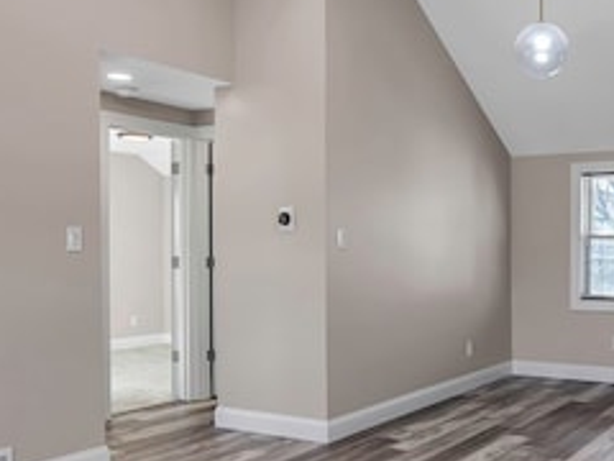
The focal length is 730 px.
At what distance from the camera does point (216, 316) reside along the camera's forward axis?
5.15 metres

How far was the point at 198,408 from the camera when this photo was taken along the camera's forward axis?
573 centimetres

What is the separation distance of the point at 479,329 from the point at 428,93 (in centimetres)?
203

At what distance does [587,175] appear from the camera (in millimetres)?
6280

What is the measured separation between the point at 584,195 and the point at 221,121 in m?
3.28

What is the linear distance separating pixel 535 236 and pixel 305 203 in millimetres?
2875

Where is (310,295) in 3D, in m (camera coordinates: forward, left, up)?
(4.57, -0.06, -0.40)

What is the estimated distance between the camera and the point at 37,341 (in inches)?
157

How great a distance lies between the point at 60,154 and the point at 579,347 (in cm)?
445

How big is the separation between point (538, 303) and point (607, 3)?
280 centimetres

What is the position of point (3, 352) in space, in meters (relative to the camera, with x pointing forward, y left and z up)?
(3.86, 1.36, -0.58)

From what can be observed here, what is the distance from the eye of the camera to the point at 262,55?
4.89m

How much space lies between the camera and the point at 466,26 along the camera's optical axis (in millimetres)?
5519

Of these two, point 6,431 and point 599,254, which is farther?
point 599,254

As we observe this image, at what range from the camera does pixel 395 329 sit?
201 inches

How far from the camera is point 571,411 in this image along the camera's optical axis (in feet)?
16.5

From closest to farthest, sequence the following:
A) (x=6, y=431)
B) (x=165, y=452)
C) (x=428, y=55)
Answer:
(x=6, y=431) → (x=165, y=452) → (x=428, y=55)

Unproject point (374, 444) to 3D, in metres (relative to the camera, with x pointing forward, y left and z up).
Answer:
(4.40, -0.43, -1.29)

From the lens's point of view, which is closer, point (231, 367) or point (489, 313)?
point (231, 367)

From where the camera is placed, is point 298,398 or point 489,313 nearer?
point 298,398

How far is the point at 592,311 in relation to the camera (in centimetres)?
617

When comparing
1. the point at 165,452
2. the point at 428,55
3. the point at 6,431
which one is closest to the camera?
the point at 6,431

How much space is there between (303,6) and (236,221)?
56.1 inches
